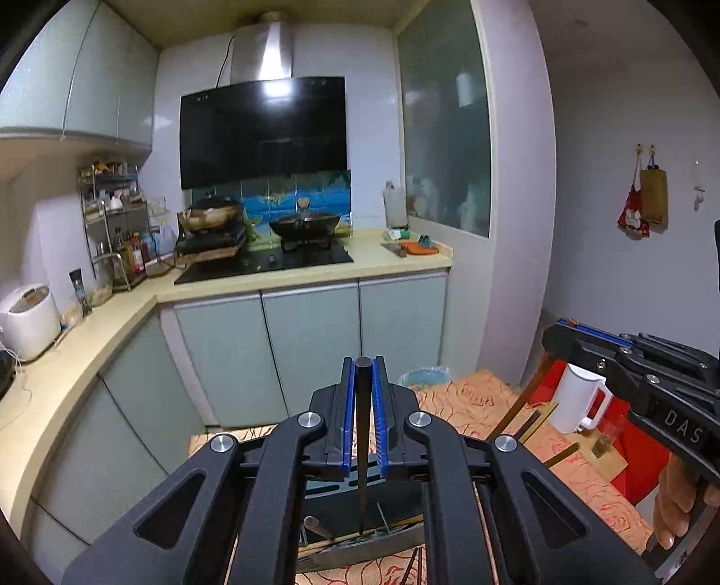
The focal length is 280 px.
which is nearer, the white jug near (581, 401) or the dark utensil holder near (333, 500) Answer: The dark utensil holder.
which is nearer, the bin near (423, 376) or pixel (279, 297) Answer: Pixel (279, 297).
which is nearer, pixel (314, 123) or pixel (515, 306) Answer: Pixel (515, 306).
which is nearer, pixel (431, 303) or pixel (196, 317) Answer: Pixel (196, 317).
